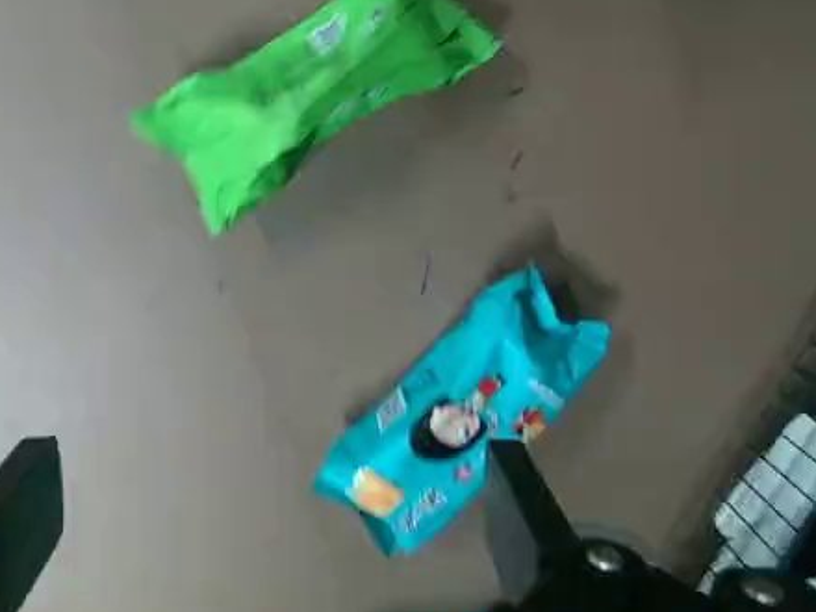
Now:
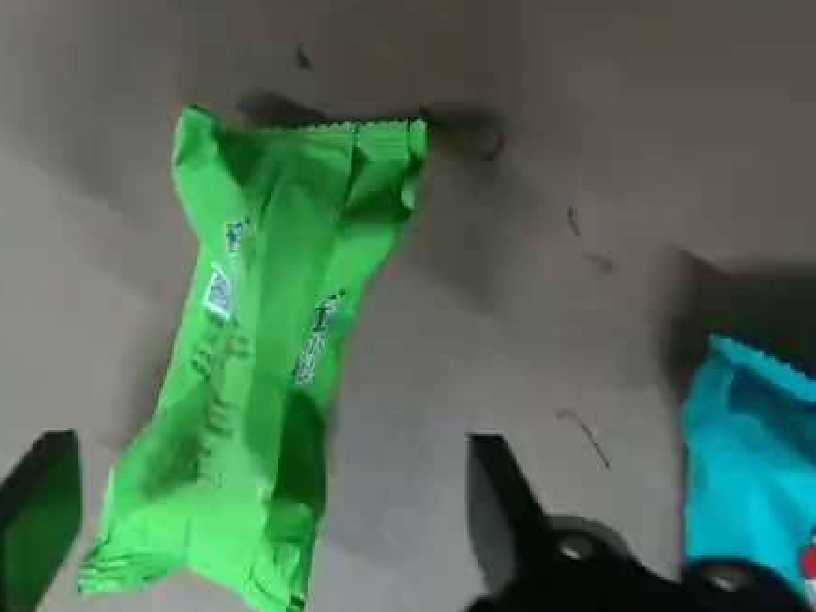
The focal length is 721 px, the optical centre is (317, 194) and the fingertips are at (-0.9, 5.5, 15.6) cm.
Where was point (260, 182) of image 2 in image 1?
[406, 0]
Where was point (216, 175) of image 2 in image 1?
out of view
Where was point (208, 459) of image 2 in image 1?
[272, 104]
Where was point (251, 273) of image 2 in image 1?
[371, 40]
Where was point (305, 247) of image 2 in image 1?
[400, 53]
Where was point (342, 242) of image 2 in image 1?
[416, 66]
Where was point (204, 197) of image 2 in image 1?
out of view
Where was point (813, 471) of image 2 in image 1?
[521, 351]
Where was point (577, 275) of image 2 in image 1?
[493, 190]
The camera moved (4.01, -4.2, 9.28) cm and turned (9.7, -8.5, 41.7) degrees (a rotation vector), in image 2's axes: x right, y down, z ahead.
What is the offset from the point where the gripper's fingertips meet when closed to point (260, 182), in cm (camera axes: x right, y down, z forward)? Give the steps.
In image 1: (406, 0)
Lens distortion: small
Corrected for the turn = (406, 0) rotated by (-9.7, 8.5, -41.7) degrees = (395, 68)
Parallax in x = 395 - 260 = 135 px
Pixels from centre = 395 - 317 = 78 px
Depth = (focal length × move right - pixels from centre × move ahead) / parallax = (721 × 4.01 - 78 × 9.28) / 135 = (2891.21 - 723.84) / 135 = 2167.37 / 135 = 16.1 cm
Right of the camera = (x - centre x) × depth / focal length = (260 - 317) × 16.1 / 721 = -1.3 cm
Down from the camera = (y - centre y) × depth / focal length = (182 - 194) × 16.1 / 721 = -0.3 cm
From the fingertips = (right, down, depth) - fingertips = (-1.3, -0.3, 16.1) - (-0.9, 5.5, 15.6) = (-0.4, -5.8, 0.5) cm
Between the fingers? no
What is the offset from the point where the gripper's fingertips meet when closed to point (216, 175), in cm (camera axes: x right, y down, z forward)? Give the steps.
In image 1: out of view, so can't triangulate
Depth ≈ 16.3 cm
Right of the camera = (x - centre x) × depth / focal length = (216 - 317) × 16.3 / 721 = -2.3 cm
Down from the camera = (y - centre y) × depth / focal length = (175 - 194) × 16.3 / 721 = -0.4 cm
From the fingertips = (right, down, depth) - fingertips = (-2.3, -0.4, 16.3) - (-0.9, 5.5, 15.6) = (-1.4, -5.9, 0.7) cm
Between the fingers? no
